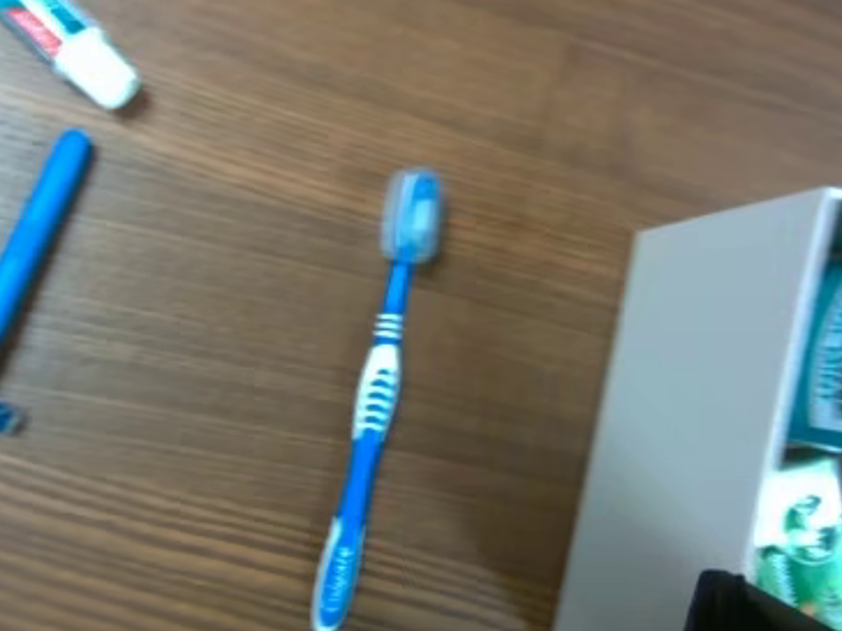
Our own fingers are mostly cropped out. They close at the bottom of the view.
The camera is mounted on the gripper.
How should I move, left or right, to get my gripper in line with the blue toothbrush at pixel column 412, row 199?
Right.
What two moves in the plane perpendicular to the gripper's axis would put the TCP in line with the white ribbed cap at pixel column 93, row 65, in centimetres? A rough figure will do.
Left 8 centimetres, then up 4 centimetres.
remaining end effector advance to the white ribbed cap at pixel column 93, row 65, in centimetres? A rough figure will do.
21 centimetres.
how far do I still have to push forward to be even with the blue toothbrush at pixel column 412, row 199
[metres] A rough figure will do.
0.21 metres.
